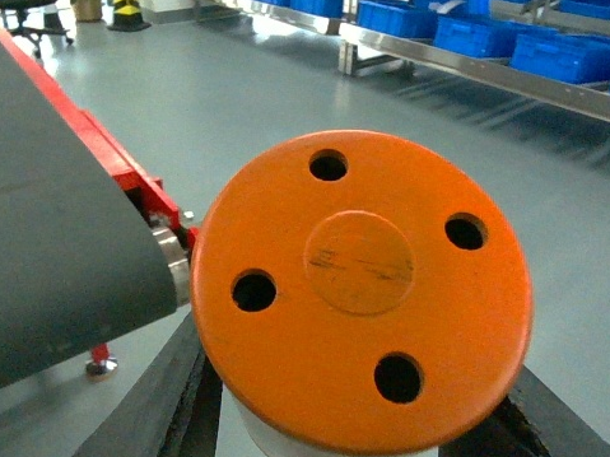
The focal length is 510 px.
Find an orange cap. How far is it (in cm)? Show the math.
Location: (362, 281)
Opposite edges: (192, 293), (530, 293)
Apparent span = 530 − 192 = 338 px
True span ≈ 4.3 cm
Depth = focal length × true span ÷ apparent span = 510 × 4.3 ÷ 338 = 6.5 cm
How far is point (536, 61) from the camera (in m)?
2.325
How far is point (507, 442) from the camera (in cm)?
6.7
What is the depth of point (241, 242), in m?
0.067
